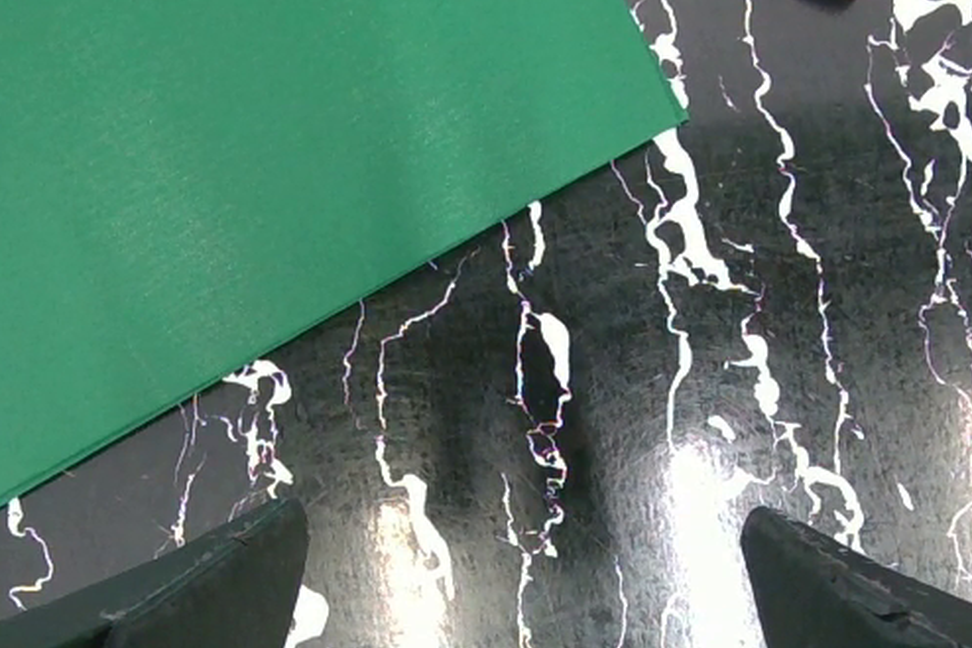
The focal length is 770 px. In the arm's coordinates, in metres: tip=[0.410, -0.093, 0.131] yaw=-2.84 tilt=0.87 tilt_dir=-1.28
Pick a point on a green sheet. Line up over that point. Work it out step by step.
Green sheet: pixel (176, 152)
Going straight down, the gripper lands at: (525, 483)
Gap right in the image ≈ -0.120 m
Gap up in the image ≈ 0.112 m
Image right, in the arm's axes = (cos(yaw), sin(yaw)) = (cos(-2.84), sin(-2.84)) = (-0.955, -0.297)
Image up, in the arm's axes = (-sin(yaw), cos(yaw)) = (0.297, -0.955)
Move = gap right · image right + gap up · image up = -0.120 · (-0.955, -0.297) + 0.112 · (0.297, -0.955) = (0.148, -0.071) m
Target = tip + move = (0.410, -0.093) + (0.148, -0.071) = (0.558, -0.164) m
Distance to move = √(0.148² + (-0.071)²) = 0.164 m
Already lined up (within 0.02 m)? 0.164 ≥ 0.02, so no
